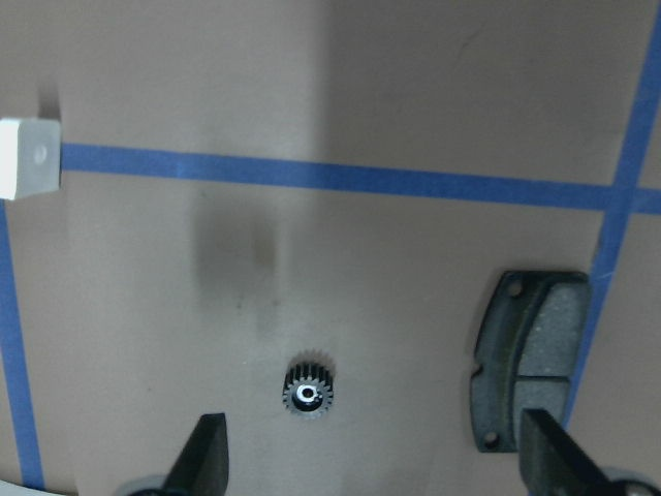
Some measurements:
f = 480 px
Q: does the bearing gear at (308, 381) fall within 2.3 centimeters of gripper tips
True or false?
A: false
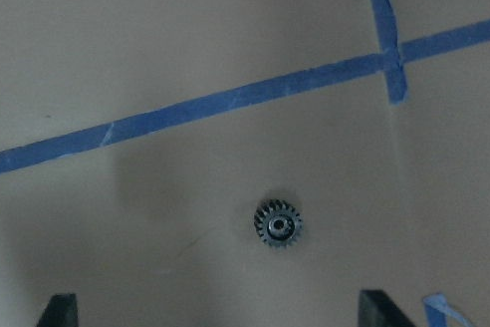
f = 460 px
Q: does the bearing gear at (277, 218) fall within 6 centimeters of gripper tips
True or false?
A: false
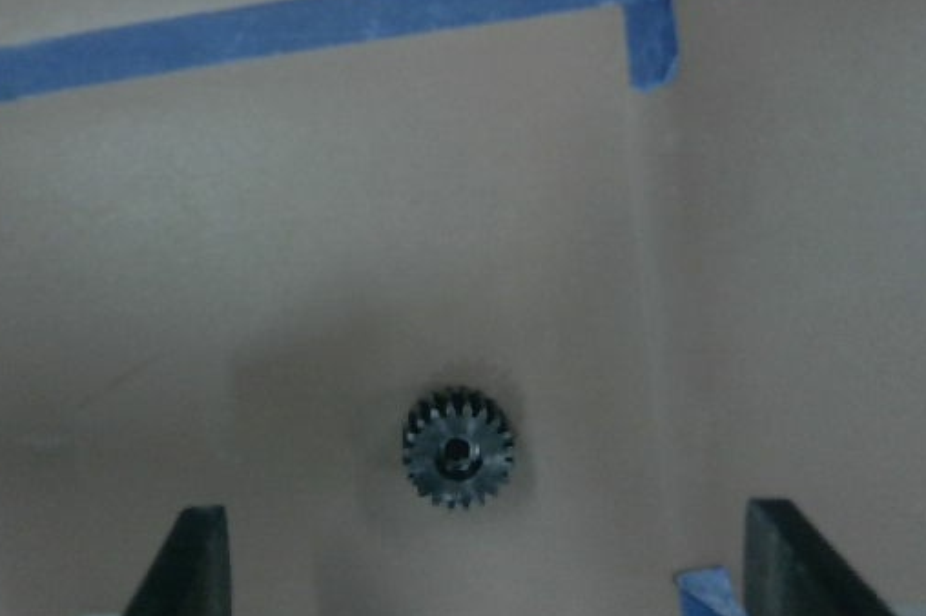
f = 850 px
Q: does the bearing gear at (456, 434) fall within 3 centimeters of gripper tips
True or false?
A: true
